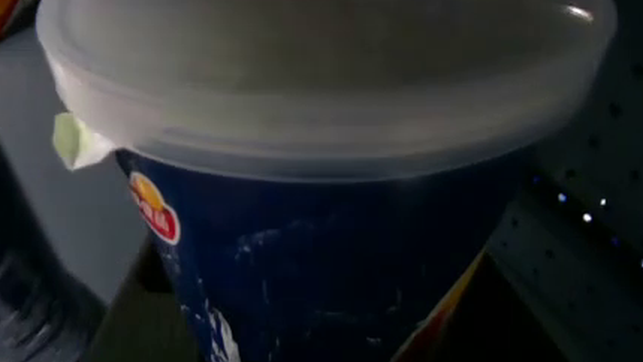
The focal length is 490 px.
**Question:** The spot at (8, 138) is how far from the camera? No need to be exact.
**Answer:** 38cm

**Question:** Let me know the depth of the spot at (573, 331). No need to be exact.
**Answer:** 31cm

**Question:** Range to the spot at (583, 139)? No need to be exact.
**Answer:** 27cm

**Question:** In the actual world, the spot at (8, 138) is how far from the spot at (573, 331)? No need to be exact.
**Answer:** 43cm

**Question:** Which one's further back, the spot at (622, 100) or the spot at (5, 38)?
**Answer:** the spot at (5, 38)

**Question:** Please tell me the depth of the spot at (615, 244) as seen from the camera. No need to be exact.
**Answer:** 28cm

